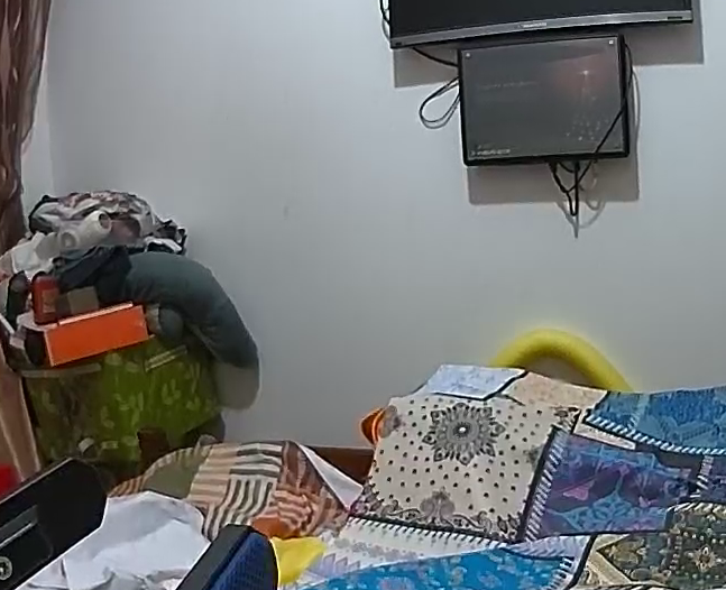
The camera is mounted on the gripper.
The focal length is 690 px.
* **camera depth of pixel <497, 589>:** 0.59 metres
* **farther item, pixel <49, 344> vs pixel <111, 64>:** pixel <111, 64>
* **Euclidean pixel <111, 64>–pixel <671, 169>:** 1.78 metres
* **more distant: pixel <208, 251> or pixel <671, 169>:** pixel <208, 251>
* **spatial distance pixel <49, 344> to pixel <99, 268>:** 0.25 metres
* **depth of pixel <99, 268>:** 1.77 metres
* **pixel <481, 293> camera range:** 1.75 metres
